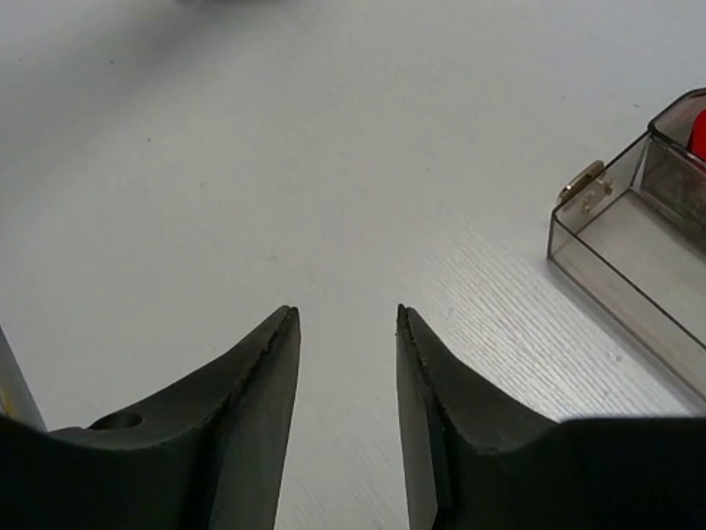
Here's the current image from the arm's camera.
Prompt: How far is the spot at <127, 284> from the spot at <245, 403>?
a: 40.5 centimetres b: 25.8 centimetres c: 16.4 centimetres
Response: a: 40.5 centimetres

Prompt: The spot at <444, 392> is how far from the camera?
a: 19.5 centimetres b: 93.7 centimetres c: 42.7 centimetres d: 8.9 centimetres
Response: d: 8.9 centimetres

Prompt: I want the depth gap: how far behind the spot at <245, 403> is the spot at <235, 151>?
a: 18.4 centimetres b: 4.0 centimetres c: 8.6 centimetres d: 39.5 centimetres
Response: d: 39.5 centimetres

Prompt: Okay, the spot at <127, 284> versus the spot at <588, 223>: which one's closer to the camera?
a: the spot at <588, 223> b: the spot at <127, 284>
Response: a: the spot at <588, 223>

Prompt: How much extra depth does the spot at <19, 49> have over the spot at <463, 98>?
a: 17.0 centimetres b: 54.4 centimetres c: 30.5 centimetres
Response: a: 17.0 centimetres

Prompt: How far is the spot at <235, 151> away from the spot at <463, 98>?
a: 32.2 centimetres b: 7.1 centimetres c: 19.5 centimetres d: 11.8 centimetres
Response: c: 19.5 centimetres

